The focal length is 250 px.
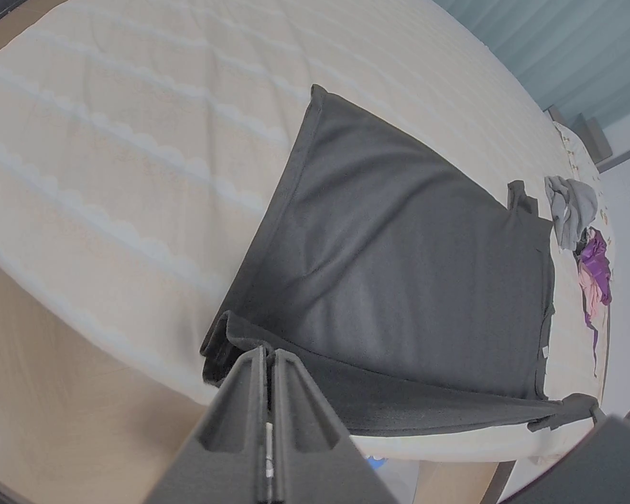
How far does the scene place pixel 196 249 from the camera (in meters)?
0.178

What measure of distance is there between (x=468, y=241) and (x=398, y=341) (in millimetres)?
182

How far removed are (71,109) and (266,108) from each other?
0.201 metres

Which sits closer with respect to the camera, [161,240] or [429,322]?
[161,240]

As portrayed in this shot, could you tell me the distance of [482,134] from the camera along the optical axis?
1.411 ft

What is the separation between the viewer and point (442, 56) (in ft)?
1.558

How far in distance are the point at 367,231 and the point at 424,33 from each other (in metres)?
0.637

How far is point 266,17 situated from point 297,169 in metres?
0.276

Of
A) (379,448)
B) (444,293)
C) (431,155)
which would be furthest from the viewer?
(431,155)

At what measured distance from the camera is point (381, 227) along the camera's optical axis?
0.252m

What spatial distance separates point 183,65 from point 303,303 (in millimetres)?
277

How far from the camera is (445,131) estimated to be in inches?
14.29

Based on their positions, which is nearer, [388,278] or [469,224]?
[388,278]

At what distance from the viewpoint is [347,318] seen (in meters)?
0.213

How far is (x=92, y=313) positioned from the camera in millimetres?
139

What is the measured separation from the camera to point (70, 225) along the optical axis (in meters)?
0.135

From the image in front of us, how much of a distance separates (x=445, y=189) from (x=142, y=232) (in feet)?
1.161

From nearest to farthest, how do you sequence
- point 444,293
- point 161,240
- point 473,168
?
point 161,240 < point 444,293 < point 473,168

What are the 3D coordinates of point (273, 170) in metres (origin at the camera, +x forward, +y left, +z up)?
(0.220, 0.038, 0.075)

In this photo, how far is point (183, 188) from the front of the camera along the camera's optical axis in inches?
7.11

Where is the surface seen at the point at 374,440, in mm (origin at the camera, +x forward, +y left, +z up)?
(209, -63, -180)

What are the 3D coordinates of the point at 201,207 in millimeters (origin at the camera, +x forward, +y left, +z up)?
(184, 91, 36)
